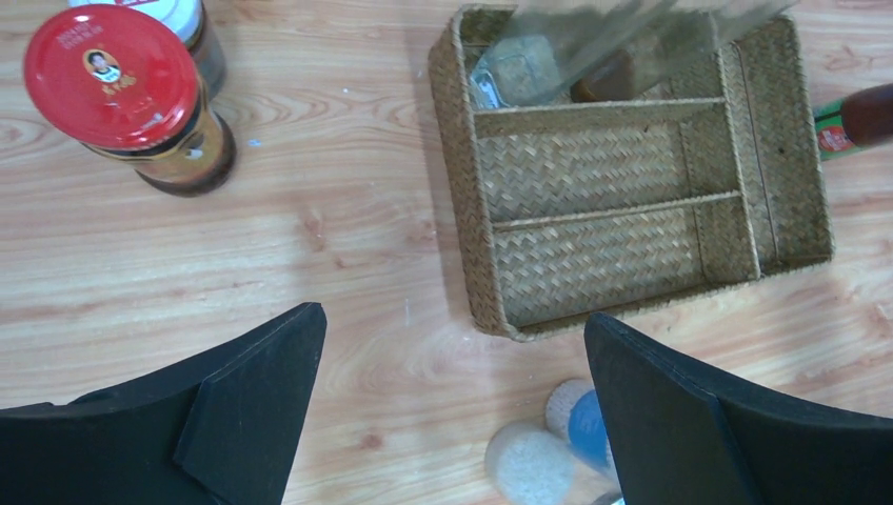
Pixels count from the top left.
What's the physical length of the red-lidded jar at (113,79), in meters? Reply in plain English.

Based on the photo, the length of the red-lidded jar at (113,79) is estimated at 0.127 meters.

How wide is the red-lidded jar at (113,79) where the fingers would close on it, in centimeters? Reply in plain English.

The true width of the red-lidded jar at (113,79) is 6.4 centimeters.

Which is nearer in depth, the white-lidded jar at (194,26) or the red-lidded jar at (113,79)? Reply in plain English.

In the comparison between the white-lidded jar at (194,26) and the red-lidded jar at (113,79), the closer to the camera is the red-lidded jar.

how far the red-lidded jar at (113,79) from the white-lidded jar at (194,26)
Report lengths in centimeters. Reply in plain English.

Measured in 3D, the distance from the red-lidded jar at (113,79) to the white-lidded jar at (194,26) is 8.0 centimeters.

